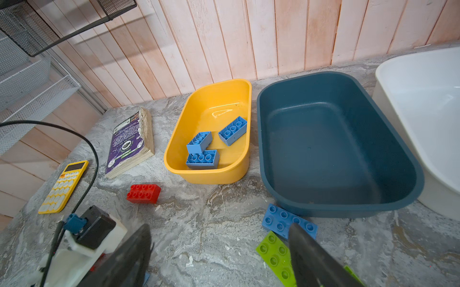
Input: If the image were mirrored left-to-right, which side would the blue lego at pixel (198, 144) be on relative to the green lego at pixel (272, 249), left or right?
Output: right
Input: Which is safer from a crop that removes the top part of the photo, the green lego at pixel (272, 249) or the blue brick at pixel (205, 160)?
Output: the green lego
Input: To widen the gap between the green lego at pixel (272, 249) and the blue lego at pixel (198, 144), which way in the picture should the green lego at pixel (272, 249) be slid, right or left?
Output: right
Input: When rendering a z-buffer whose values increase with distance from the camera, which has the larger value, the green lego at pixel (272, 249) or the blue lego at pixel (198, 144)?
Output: the blue lego
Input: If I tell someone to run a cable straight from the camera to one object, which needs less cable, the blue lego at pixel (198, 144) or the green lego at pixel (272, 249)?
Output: the green lego
